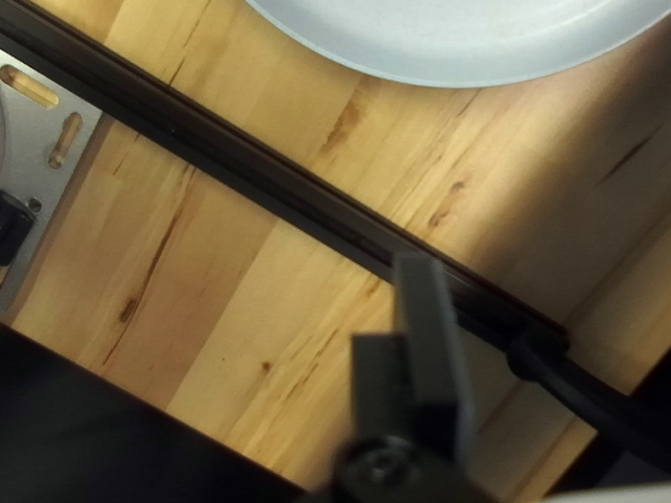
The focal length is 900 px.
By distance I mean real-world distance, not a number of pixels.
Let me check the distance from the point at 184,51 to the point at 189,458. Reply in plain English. Best guess: 21.6 centimeters.
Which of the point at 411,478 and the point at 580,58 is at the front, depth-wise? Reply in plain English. That's the point at 411,478.
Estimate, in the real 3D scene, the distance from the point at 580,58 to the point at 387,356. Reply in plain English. My estimate is 27.4 centimeters.
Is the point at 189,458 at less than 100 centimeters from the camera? yes
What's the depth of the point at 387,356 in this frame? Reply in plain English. It's 12.8 centimeters away.
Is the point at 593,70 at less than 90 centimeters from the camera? yes
